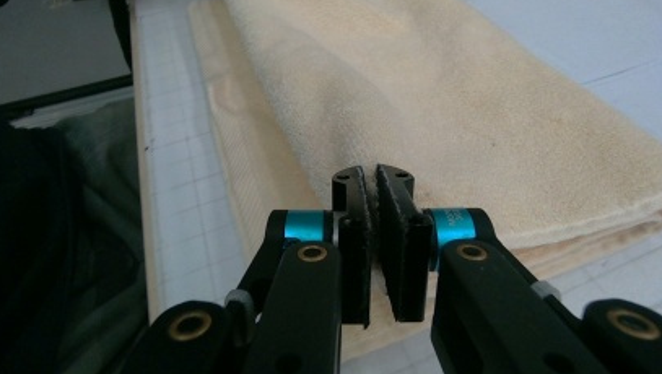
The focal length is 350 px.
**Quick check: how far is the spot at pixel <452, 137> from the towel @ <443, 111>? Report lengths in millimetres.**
22 millimetres

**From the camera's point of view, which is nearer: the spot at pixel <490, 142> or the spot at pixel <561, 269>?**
The spot at pixel <561, 269>

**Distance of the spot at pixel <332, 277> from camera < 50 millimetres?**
No

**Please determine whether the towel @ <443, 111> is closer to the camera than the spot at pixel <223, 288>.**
No

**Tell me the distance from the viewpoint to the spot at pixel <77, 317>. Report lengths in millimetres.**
238 millimetres

